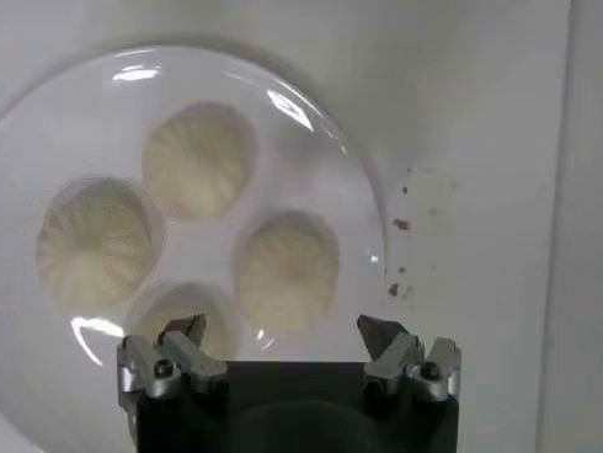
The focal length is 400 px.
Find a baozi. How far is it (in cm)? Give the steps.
Location: (199, 160)
Edges: (157, 204), (242, 118)
Apparent size = √((242 - 157)² + (204 - 118)²) = 121 px
True size ≈ 9.2 cm
Depth = focal length × true size / apparent size = 400 × 9.2 / 121 = 30.4 cm
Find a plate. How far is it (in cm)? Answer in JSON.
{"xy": [14, 136], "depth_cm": 27.6}
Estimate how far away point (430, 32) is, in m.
0.34
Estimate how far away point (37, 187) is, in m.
0.29
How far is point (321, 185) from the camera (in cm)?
32.3
